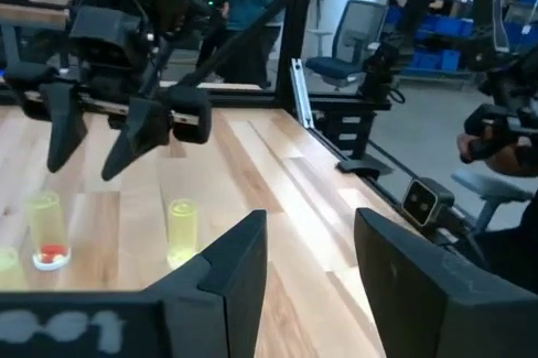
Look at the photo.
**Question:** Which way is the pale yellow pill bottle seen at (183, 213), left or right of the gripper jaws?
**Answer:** left

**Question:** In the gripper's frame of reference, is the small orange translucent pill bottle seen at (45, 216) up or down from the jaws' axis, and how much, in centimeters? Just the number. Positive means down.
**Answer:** 7.7

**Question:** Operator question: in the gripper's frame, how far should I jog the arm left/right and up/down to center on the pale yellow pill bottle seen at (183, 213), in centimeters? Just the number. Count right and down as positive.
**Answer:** [-9.0, 8.1]

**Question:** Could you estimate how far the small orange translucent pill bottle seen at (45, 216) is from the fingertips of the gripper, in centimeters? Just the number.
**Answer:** 25.4

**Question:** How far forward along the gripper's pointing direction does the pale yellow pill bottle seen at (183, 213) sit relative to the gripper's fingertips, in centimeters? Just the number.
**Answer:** 15.9

